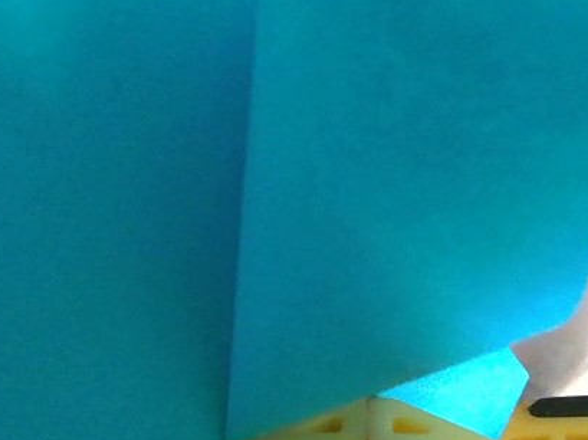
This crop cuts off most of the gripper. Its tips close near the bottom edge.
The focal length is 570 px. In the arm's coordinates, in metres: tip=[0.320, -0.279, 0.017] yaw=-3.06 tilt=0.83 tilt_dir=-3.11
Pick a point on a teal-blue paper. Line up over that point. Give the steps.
Teal-blue paper: pixel (127, 330)
Going straight down, the gripper lands at: (354, 418)
Gap right in the picture ≈ -0.033 m
Gap up in the picture ≈ 0.038 m
Picture right, in the arm's axes = (cos(yaw), sin(yaw)) = (cos(-3.06), sin(-3.06)) = (-0.997, -0.082)
Picture up, in the arm's axes = (-sin(yaw), cos(yaw)) = (0.082, -0.997)
Move = gap right · picture right + gap up · picture up = -0.033 · (-0.997, -0.082) + 0.038 · (0.082, -0.997) = (0.036, -0.035) m
Goal = tip + move = (0.320, -0.279) + (0.036, -0.035) = (0.356, -0.314) m
Distance to move = √(0.036² + (-0.035)²) = 0.050 m
Lined up before the move (within 0.02 m)? 0.050 ≥ 0.02, so no
